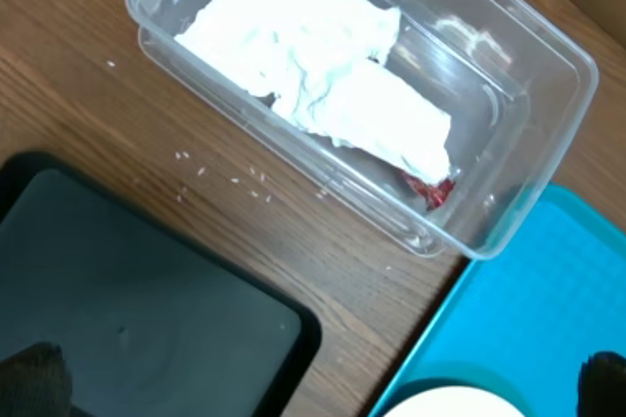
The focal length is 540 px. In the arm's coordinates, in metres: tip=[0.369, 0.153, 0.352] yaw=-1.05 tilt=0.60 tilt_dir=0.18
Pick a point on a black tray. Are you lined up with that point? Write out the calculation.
Black tray: at (59, 270)
Spot straight below the gripper: (231, 266)
Gap right in the picture ~ -0.133 m
Gap up in the picture ~ -0.002 m
Picture right, in the arm's axes = (cos(yaw), sin(yaw)) = (cos(-1.05), sin(-1.05)) = (0.498, -0.867)
Picture up, in the arm's axes = (-sin(yaw), cos(yaw)) = (0.867, 0.498)
Move = gap right * picture right + gap up * picture up = -0.133 * (0.498, -0.867) + (-0.002) * (0.867, 0.498) = (-0.068, 0.114) m
Goal = tip + move = (0.369, 0.153) + (-0.068, 0.114) = (0.301, 0.267) m
Distance to move = sqrt((-0.068)**2 + 0.114**2) = 0.133 m
Lined up (within 0.02 m)? 0.133 >= 0.02, so no
